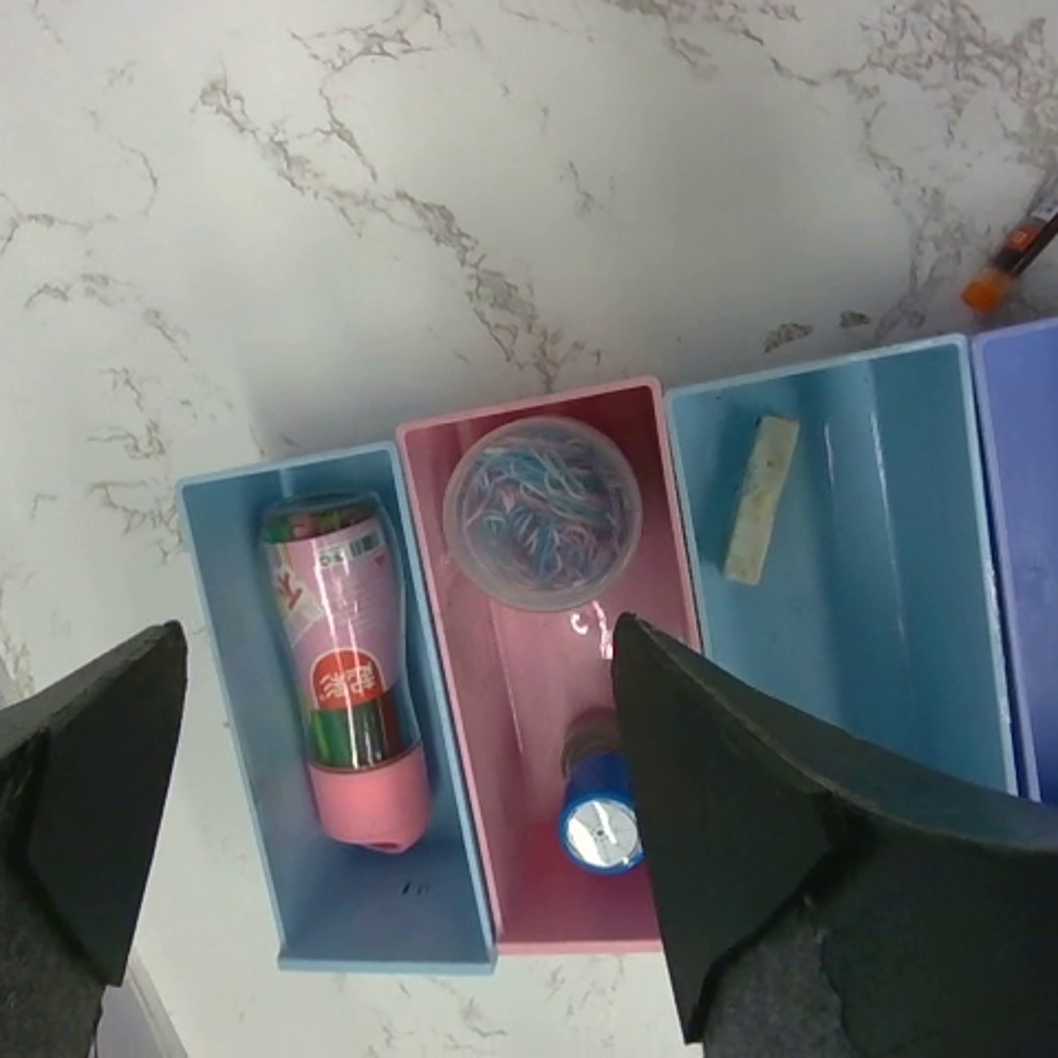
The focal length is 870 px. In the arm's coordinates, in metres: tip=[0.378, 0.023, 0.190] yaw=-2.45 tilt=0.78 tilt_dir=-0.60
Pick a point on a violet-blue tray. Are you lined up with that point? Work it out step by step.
Violet-blue tray: at (1043, 554)
Going straight down, the gripper lands at: (510, 533)
Offset right in the image ≈ 0.170 m
Offset up in the image ≈ -0.008 m
Image right, in the arm's axes = (cos(yaw), sin(yaw)) = (cos(-2.45), sin(-2.45)) = (-0.770, -0.638)
Image up, in the arm's axes = (-sin(yaw), cos(yaw)) = (0.638, -0.770)
Move = offset right × image right + offset up × image up = 0.170 × (-0.770, -0.638) + (-0.008) × (0.638, -0.770) = (-0.136, -0.102) m
Goal = tip + move = (0.378, 0.023) + (-0.136, -0.102) = (0.242, -0.079) m
Distance to move = √((-0.136)² + (-0.102)²) = 0.170 m
Lined up (within 0.02 m)? 0.170 ≥ 0.02, so no
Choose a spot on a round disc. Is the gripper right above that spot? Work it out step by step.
Round disc: at (543, 514)
Going straight down, the gripper lands at: (510, 533)
Offset right in the image ≈ 0.011 m
Offset up in the image ≈ 0.007 m
Image right, in the arm's axes = (cos(yaw), sin(yaw)) = (cos(-2.45), sin(-2.45)) = (-0.770, -0.638)
Image up, in the arm's axes = (-sin(yaw), cos(yaw)) = (0.638, -0.770)
Move = offset right × image right + offset up × image up = 0.011 × (-0.770, -0.638) + 0.007 × (0.638, -0.770) = (-0.004, -0.012) m
Goal = tip + move = (0.378, 0.023) + (-0.004, -0.012) = (0.374, 0.011) m
Distance to move = √((-0.004)² + (-0.012)²) = 0.013 m
Lined up (within 0.02 m)? 0.013 < 0.02, so yes
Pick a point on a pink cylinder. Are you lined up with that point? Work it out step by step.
Pink cylinder: at (342, 684)
Going straight down, the gripper lands at: (510, 533)
Offset right in the image ≈ -0.055 m
Offset up in the image ≈ -0.053 m
Image right, in the arm's axes = (cos(yaw), sin(yaw)) = (cos(-2.45), sin(-2.45)) = (-0.770, -0.638)
Image up, in the arm's axes = (-sin(yaw), cos(yaw)) = (0.638, -0.770)
Move = offset right × image right + offset up × image up = -0.055 × (-0.770, -0.638) + (-0.053) × (0.638, -0.770) = (0.009, 0.076) m
Goal = tip + move = (0.378, 0.023) + (0.009, 0.076) = (0.387, 0.099) m
Distance to move = √(0.009² + 0.076²) = 0.077 m
Lined up (within 0.02 m)? 0.077 ≥ 0.02, so no
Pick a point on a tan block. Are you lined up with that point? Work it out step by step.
Tan block: at (761, 499)
Going straight down, the gripper lands at: (510, 533)
Offset right in the image ≈ 0.078 m
Offset up in the image ≈ 0.011 m
Image right, in the arm's axes = (cos(yaw), sin(yaw)) = (cos(-2.45), sin(-2.45)) = (-0.770, -0.638)
Image up, in the arm's axes = (-sin(yaw), cos(yaw)) = (0.638, -0.770)
Move = offset right × image right + offset up × image up = 0.078 × (-0.770, -0.638) + 0.011 × (0.638, -0.770) = (-0.053, -0.058) m
Goal = tip + move = (0.378, 0.023) + (-0.053, -0.058) = (0.325, -0.035) m
Distance to move = √((-0.053)² + (-0.058)²) = 0.079 m
Lined up (within 0.02 m)? 0.079 ≥ 0.02, so no
